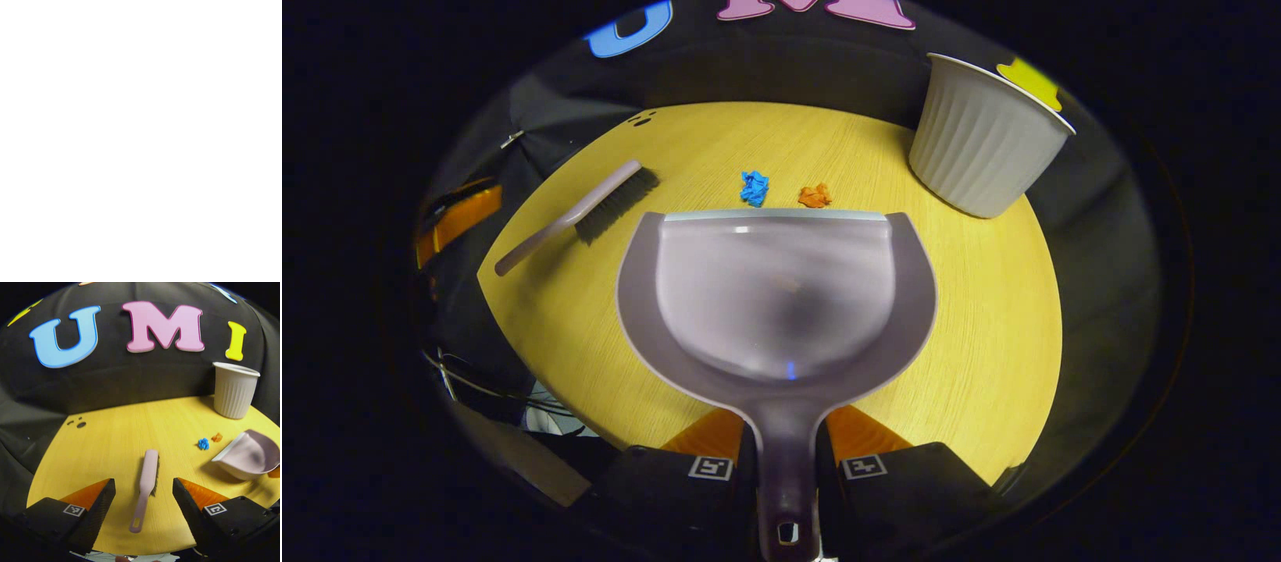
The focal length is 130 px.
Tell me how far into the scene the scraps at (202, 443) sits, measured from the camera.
The camera is separated from the scraps at (202, 443) by 36.4 cm.
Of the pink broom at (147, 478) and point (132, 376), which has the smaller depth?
Looking at the pink broom at (147, 478) and point (132, 376), the camera sits closer to the pink broom at (147, 478).
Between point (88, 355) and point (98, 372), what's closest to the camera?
Weighing point (88, 355) against point (98, 372) for camera distance, the nearer is point (88, 355).
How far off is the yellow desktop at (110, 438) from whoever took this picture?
In camera coordinates, the yellow desktop at (110, 438) has a depth of 47.8 cm.
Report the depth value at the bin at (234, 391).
The bin at (234, 391) is at a depth of 40.3 cm.
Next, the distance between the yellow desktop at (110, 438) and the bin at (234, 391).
distance from the yellow desktop at (110, 438) to the bin at (234, 391) is roughly 57.7 cm
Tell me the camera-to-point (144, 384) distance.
The camera sees point (144, 384) at a depth of 56.5 cm.
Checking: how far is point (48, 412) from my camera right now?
Point (48, 412) appears at a camera distance of 56.7 cm.
